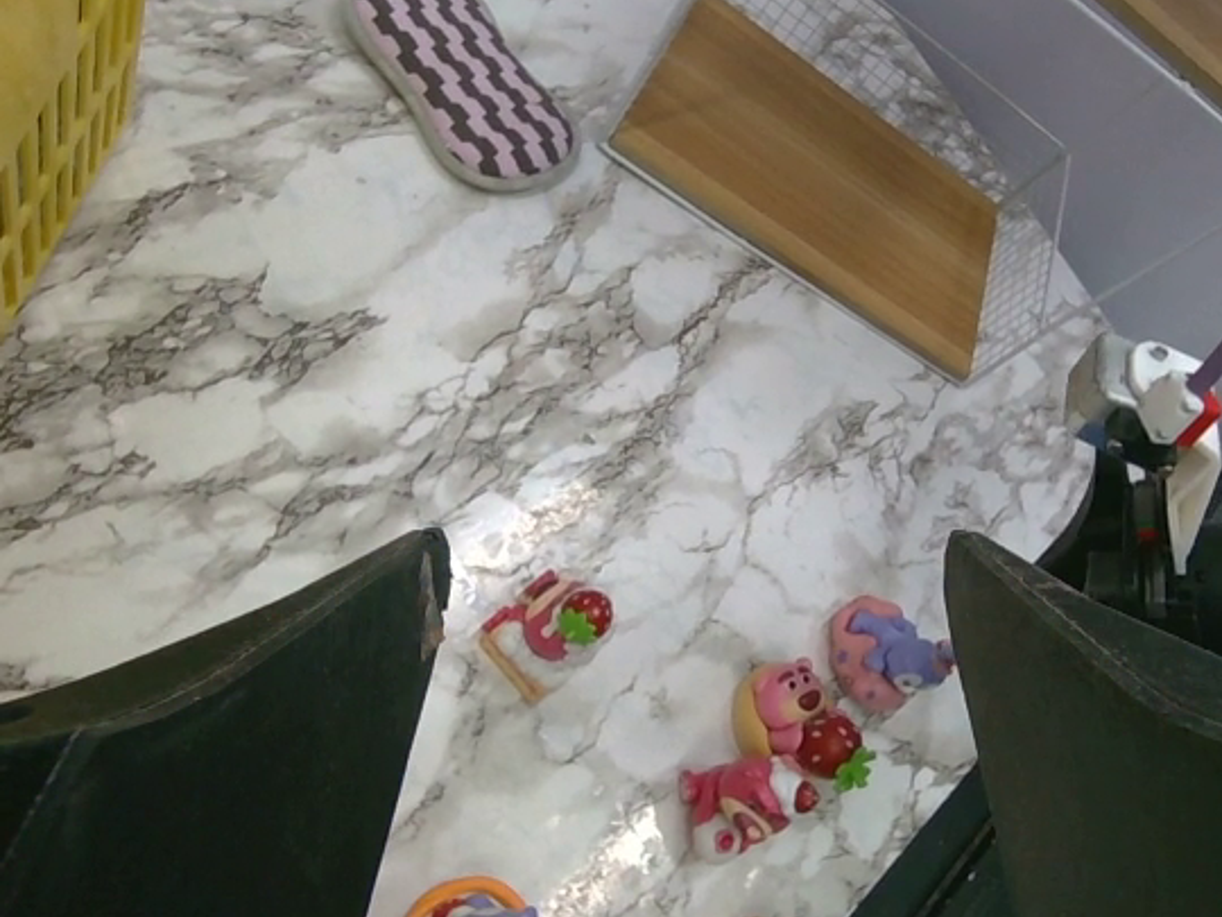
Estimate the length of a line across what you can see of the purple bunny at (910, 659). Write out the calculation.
Actual span: about 5.7 cm
Endpoints: (849, 625), (945, 678)
Apparent span = sqrt((945 - 849)^2 + (678 - 625)^2) = 110 px
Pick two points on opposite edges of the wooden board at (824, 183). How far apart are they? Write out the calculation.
Actual span: about 28.7 cm
Endpoints: (657, 66), (982, 293)
Apparent span = sqrt((982 - 657)^2 + (293 - 66)^2) = 396 px
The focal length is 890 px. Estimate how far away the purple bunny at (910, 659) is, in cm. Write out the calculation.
Distance from the camera = focal length * actual span / apparent span = 890 * 5.7 / 110 = 46.1 cm
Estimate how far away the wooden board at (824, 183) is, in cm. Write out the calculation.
Distance from the camera = focal length * actual span / apparent span = 890 * 28.7 / 396 = 64.5 cm
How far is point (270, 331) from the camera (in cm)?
41.1
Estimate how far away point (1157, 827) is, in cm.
7.5
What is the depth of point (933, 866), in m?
0.480
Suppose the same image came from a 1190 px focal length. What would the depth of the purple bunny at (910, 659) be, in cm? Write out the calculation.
Distance from the camera = focal length * actual span / apparent span = 1190 * 5.7 / 110 = 61.7 cm
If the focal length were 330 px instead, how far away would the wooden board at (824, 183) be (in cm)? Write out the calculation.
Distance from the camera = focal length * actual span / apparent span = 330 * 28.7 / 396 = 23.9 cm
